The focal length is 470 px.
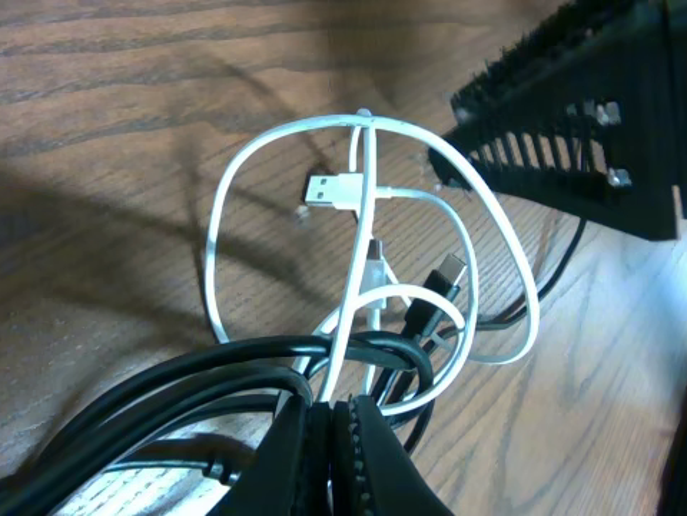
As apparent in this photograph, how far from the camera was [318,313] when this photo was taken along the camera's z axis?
0.184 meters

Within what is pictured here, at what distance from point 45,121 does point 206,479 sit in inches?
4.70

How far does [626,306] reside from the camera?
14.79 inches

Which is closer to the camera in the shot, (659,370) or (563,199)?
(563,199)

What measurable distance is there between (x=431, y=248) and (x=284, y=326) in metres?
0.093

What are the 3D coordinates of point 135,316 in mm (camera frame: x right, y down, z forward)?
(-64, 18, 140)

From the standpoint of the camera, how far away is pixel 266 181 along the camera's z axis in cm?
17.6

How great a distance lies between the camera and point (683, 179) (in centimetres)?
13.0

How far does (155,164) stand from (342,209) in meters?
0.078

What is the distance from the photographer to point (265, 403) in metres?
0.155

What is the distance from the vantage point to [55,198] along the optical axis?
0.426 ft

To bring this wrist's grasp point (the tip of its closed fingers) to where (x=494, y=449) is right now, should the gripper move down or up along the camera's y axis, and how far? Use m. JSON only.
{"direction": "down", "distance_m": 0.067}

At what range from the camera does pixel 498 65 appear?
178 millimetres

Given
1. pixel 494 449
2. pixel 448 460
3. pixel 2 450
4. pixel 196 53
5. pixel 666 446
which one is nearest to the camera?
pixel 2 450

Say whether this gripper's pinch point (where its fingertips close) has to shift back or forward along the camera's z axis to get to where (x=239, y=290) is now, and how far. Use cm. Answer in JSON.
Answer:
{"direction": "forward", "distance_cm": 6.8}

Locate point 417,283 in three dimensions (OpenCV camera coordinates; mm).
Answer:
(35, 12, 222)

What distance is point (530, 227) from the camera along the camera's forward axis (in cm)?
29.4

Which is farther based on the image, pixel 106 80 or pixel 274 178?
pixel 274 178

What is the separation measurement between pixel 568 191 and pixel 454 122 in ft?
0.371

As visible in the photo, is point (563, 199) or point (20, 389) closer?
point (20, 389)

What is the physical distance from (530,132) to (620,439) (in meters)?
0.294

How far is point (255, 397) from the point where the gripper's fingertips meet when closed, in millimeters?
65

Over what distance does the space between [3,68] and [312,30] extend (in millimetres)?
118

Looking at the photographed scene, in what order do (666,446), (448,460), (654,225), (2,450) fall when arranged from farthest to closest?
(666,446)
(448,460)
(654,225)
(2,450)

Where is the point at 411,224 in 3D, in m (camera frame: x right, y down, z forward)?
(0.032, -0.016, 0.225)

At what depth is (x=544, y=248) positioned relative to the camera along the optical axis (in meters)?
0.302

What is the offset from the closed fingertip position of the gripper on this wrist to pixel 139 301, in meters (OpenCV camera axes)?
(-0.059, -0.020, 0.046)
